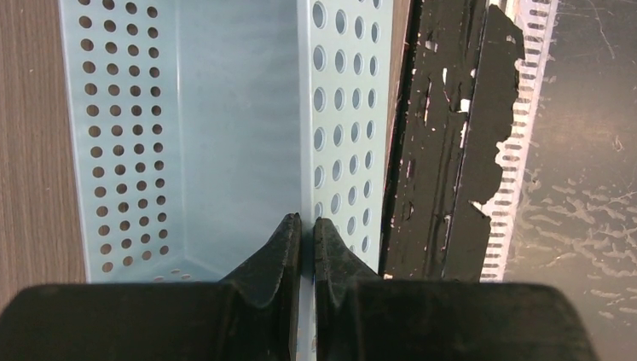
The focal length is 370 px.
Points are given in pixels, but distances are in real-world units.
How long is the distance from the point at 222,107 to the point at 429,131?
0.19 m

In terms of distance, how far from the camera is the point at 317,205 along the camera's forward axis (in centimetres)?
15.0

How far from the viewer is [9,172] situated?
296 mm

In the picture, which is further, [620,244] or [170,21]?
[620,244]

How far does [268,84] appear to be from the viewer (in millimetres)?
222

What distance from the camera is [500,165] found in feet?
1.16

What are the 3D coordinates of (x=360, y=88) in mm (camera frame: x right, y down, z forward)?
(19, -42, 169)

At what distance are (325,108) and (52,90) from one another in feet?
0.87

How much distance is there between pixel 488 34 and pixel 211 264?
306 millimetres

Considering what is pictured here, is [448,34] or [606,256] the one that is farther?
[606,256]

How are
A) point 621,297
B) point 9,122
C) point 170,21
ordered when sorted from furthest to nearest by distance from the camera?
point 621,297
point 9,122
point 170,21

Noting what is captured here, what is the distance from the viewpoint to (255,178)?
240 mm

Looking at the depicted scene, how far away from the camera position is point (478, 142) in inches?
13.66

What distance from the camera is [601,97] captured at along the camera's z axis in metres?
0.36

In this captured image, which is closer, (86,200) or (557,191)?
(86,200)

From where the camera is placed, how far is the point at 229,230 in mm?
260

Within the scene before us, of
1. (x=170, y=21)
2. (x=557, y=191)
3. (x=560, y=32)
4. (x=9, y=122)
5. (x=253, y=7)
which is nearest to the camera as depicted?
(x=253, y=7)

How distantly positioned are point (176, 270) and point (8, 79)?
0.20 meters

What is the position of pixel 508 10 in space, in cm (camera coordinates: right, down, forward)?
(16.9, -15.1, 32.8)

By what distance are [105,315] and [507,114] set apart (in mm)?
377

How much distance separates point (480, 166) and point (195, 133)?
25.9 cm

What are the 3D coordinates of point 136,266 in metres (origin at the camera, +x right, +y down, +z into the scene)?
(-0.129, 0.061, 0.257)

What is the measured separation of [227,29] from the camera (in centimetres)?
23.1
